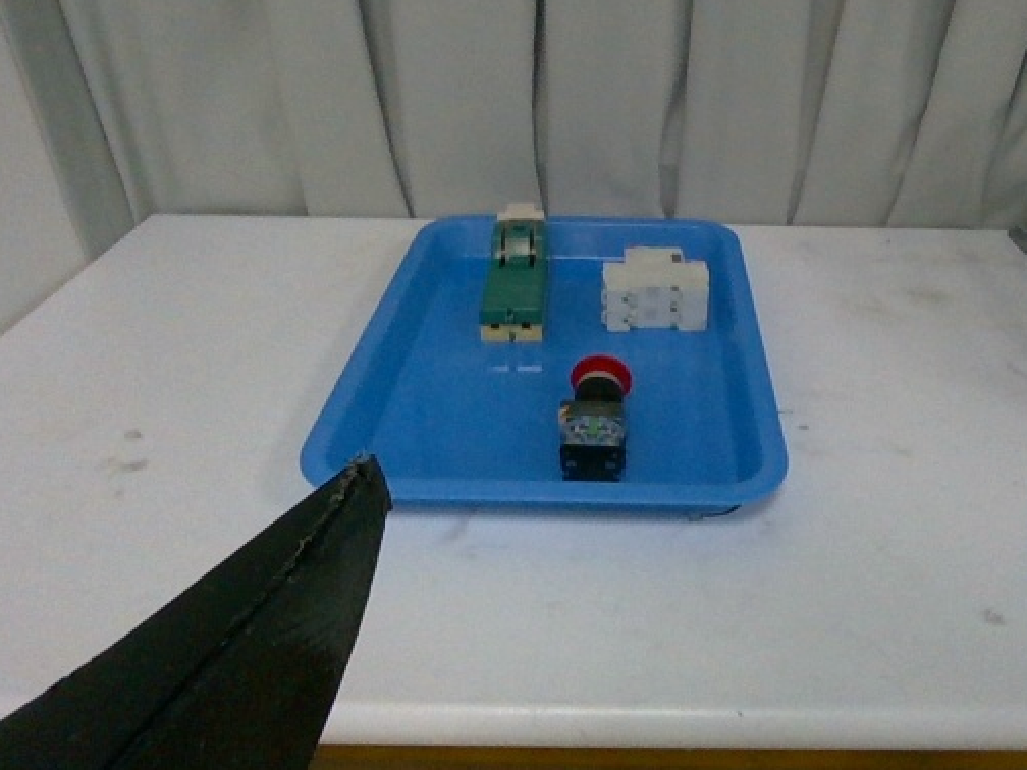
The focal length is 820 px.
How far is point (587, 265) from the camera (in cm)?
68.3
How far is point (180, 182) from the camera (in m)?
0.72
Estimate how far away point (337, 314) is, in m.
0.61
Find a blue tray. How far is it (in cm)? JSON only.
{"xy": [455, 410], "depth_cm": 51.6}
